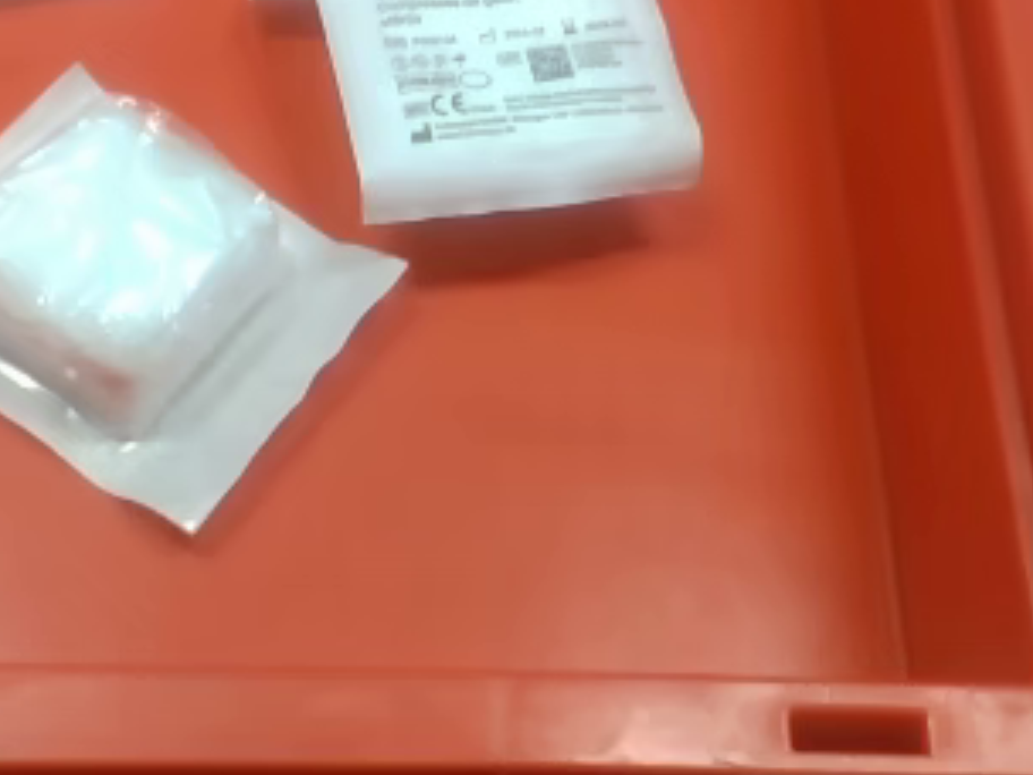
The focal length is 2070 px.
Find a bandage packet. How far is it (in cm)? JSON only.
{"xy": [96, 280], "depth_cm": 38.5}
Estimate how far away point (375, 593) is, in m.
0.39
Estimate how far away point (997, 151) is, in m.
0.37
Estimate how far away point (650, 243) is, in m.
0.44
